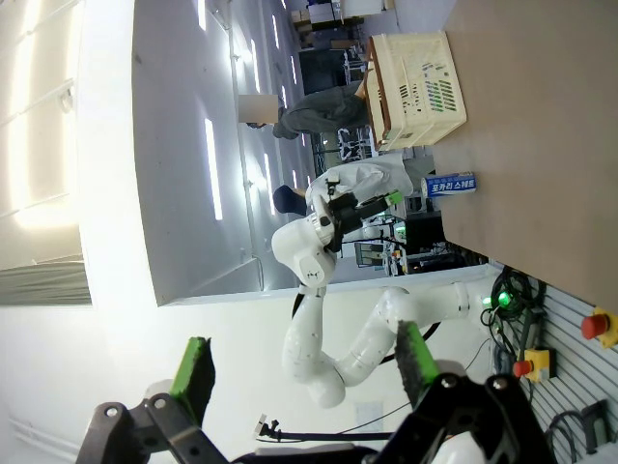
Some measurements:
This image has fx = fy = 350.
[request] Determine whether point <167, 62> is located at a distance greater than 500 cm from the camera. Answer yes or no.
[reply] no
[request] Calculate the distance from point <262, 349> to point <77, 73>.
[reply] about 236 cm
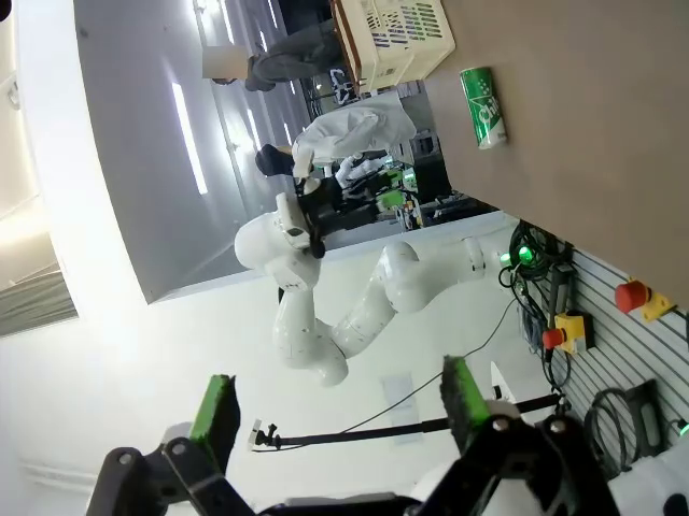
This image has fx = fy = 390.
[request] Determine whether point <651, 208> is located at a distance greater than 53 cm from the camera. Answer yes or no.
[reply] no
[request] Calculate the distance from point <627, 223> to point <651, 208>.
[reply] about 5 cm
